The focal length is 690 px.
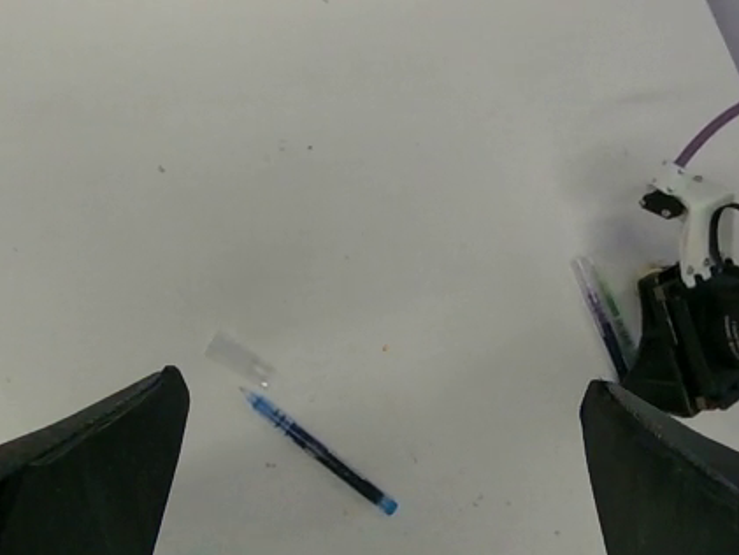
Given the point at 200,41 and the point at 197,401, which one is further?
the point at 200,41

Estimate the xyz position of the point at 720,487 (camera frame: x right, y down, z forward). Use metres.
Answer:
(0.045, 0.027, 0.083)

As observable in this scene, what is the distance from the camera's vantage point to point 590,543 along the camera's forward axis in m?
0.480

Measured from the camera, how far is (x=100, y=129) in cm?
43.3

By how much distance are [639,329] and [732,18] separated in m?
0.427

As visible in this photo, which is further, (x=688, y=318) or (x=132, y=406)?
(x=688, y=318)

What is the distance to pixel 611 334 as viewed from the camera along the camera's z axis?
1.768 feet

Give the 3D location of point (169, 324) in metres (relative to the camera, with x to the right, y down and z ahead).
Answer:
(-0.118, 0.028, 0.414)

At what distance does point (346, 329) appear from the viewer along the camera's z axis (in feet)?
1.498

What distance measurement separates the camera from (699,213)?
0.436 metres

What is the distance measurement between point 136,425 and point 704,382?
419 millimetres

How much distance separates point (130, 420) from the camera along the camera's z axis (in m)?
0.122

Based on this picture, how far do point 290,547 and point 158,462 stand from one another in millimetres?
295

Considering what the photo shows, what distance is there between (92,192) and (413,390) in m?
0.236

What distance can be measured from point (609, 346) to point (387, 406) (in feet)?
0.660

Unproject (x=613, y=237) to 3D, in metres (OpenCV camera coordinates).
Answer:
(0.207, -0.033, 0.573)

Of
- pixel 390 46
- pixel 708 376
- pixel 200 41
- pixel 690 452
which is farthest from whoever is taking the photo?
pixel 390 46

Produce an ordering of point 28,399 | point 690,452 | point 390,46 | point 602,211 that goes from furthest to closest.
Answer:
point 602,211 → point 390,46 → point 28,399 → point 690,452

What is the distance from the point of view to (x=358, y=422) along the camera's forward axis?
44.1 cm

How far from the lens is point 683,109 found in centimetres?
65.7

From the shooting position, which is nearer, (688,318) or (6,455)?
(6,455)

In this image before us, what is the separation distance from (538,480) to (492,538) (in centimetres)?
5.6

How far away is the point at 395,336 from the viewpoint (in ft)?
1.538
